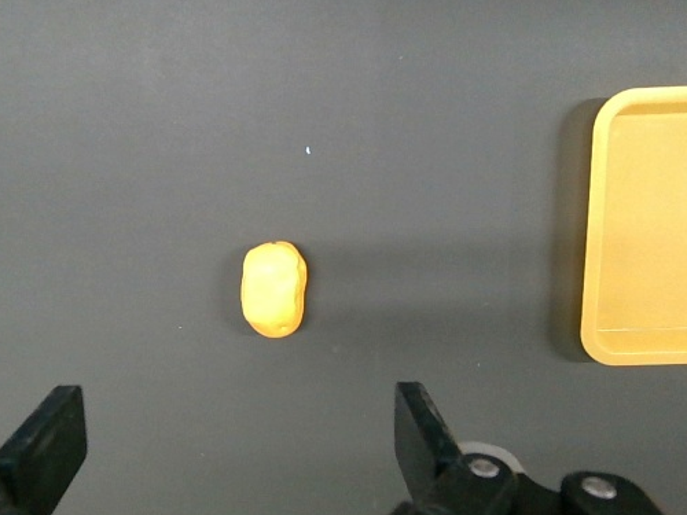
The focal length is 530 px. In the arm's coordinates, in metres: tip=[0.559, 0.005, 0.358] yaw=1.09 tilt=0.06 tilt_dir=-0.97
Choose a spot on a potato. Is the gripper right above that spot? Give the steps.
Potato: at (274, 287)
Spot straight below the gripper: (275, 228)
Gap right in the image ~ 0.000 m
Gap up in the image ~ -0.044 m
Image right, in the arm's axes = (cos(yaw), sin(yaw)) = (cos(1.09), sin(1.09)) = (0.462, 0.887)
Image up, in the arm's axes = (-sin(yaw), cos(yaw)) = (-0.887, 0.462)
Move = gap right * image right + gap up * image up = 0.000 * (0.462, 0.887) + (-0.044) * (-0.887, 0.462) = (0.039, -0.020) m
Target = tip + move = (0.559, 0.005) + (0.039, -0.020) = (0.598, -0.015) m
Length of the move = sqrt(0.039**2 + (-0.020)**2) = 0.044 m
Lined up (within 0.02 m)? 0.044 >= 0.02, so no
